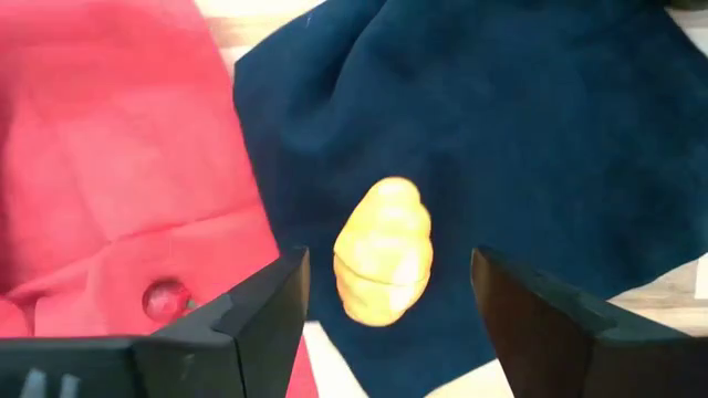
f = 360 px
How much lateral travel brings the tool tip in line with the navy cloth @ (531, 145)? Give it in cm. 7.4 cm to the right
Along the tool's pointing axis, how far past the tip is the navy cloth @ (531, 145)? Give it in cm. 7.9 cm
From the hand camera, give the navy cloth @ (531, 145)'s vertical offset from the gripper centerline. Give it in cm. 1.9 cm up
